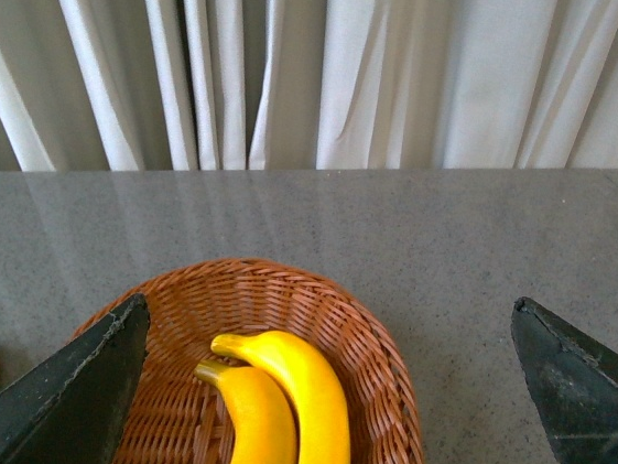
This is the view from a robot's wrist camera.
Prompt: Suppose the gripper slides to the right. Is it moving away from the banana at pixel [285, 356]?
[a] No
[b] Yes
Response: [b]

Prompt: In the wrist camera image, does the wicker basket at pixel [177, 428] need to be moved right or left to be at the banana at pixel [285, 356]?
[a] left
[b] right
Response: [b]

Prompt: From what you can see on screen, is the banana at pixel [285, 356] up or down from the wicker basket at pixel [177, 428]?
[a] up
[b] down
Response: [a]

